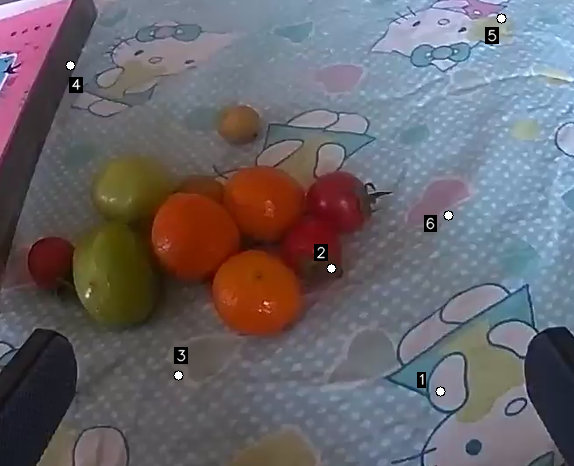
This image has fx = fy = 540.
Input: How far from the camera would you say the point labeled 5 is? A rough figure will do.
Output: About 356 mm
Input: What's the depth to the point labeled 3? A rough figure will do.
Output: About 231 mm
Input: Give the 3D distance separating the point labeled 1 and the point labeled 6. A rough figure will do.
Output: About 91 mm
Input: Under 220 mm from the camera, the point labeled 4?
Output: No
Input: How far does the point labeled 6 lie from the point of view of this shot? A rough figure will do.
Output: About 259 mm
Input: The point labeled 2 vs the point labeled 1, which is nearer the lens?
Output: The point labeled 1
